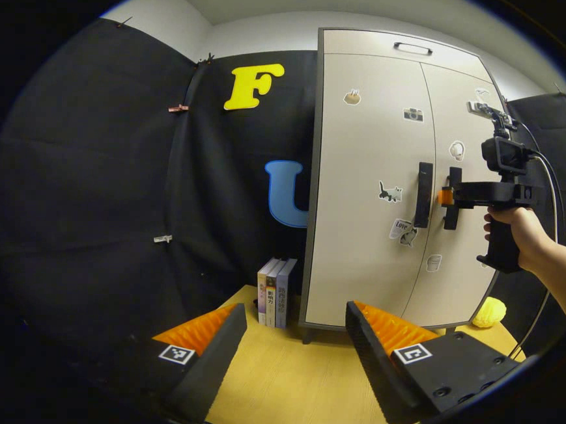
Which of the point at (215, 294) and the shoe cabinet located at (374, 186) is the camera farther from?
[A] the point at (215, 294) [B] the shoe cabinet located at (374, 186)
[A]
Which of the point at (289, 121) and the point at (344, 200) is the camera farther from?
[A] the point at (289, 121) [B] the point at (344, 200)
[A]
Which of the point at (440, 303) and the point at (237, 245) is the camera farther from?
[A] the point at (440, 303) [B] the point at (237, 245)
[B]
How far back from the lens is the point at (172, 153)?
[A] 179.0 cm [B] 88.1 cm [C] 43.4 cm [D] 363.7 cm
[B]
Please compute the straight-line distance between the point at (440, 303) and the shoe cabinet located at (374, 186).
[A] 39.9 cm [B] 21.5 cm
[A]
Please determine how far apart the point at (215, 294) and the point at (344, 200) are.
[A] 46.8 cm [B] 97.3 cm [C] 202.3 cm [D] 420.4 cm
[B]
